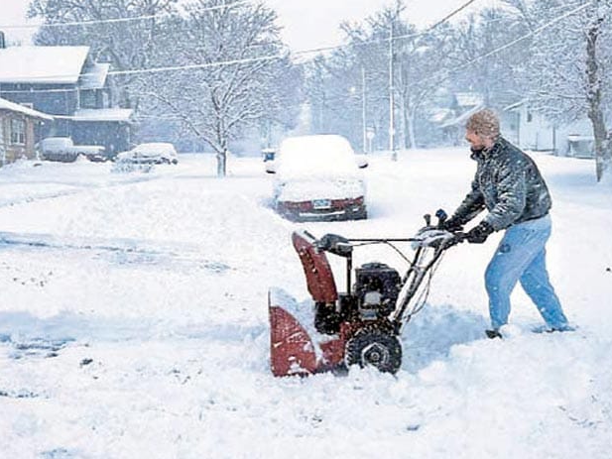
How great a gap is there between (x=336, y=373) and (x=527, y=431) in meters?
1.31

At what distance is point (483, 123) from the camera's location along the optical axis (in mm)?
4977

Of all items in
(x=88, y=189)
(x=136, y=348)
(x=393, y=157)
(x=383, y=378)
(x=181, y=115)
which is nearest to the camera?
(x=383, y=378)

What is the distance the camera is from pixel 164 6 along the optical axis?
63.0m

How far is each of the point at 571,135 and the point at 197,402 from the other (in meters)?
48.7

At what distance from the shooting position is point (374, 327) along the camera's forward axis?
4.63m

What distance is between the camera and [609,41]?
2302 cm

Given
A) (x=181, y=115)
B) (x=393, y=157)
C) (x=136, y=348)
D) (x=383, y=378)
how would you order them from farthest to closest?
(x=393, y=157) > (x=181, y=115) > (x=136, y=348) > (x=383, y=378)

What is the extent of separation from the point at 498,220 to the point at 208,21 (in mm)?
31328

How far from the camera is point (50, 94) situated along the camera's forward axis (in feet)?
174

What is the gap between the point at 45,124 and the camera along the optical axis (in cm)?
5333

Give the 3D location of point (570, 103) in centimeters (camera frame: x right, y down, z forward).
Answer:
(841, -400, 2444)

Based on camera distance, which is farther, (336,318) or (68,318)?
(68,318)

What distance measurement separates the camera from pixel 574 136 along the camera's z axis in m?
48.3

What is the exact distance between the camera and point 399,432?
3.77m

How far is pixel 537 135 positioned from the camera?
5494 cm

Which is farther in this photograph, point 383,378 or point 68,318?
point 68,318

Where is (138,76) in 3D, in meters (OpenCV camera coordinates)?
(-10.64, -9.69, 48.61)

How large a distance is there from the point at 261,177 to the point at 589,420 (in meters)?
24.5

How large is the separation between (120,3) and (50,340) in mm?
62883

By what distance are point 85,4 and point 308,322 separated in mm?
66735

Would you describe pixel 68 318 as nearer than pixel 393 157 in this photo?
Yes

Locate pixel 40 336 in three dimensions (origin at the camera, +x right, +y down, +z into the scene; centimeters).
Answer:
(-203, 82, 584)
